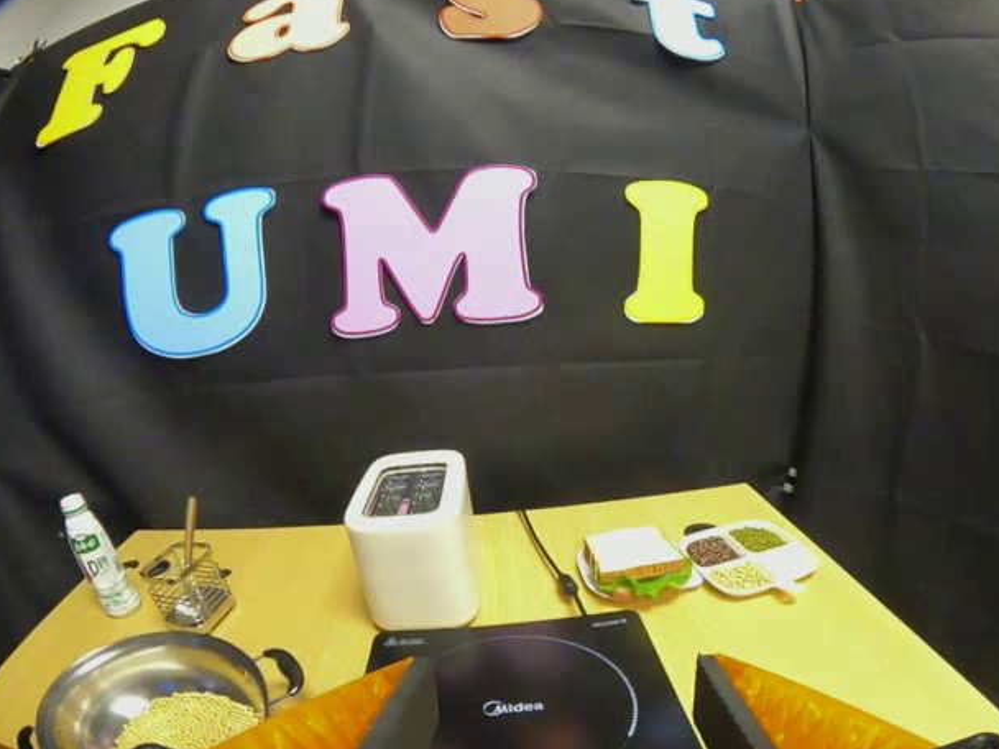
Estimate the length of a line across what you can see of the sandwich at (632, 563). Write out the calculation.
True size ≈ 12.1 cm
Endpoints: (589, 563), (690, 563)
Apparent size = 690 - 589 = 101 px
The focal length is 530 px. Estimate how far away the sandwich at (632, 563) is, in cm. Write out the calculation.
Distance from the camera = focal length × true size / apparent size = 530 × 12.1 / 101 = 63.5 cm
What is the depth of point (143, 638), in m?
0.41
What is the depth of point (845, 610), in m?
0.52
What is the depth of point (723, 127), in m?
0.88
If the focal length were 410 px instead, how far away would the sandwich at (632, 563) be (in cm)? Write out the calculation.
Distance from the camera = focal length × true size / apparent size = 410 × 12.1 / 101 = 49.1 cm
